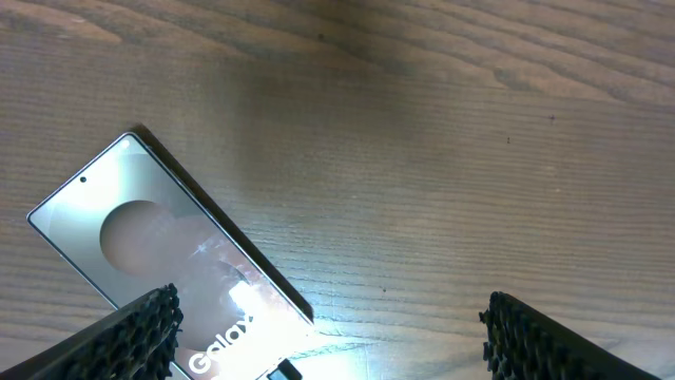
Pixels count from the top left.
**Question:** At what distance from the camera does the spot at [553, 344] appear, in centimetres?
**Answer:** 6.7 centimetres

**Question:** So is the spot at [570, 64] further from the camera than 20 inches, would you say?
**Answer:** no

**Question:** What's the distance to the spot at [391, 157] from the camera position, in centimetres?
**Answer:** 23.0 centimetres

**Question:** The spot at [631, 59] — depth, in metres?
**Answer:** 0.257 metres

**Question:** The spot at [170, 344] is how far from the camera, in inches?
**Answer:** 3.5 inches

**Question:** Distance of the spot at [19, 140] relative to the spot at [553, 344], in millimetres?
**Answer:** 268 millimetres

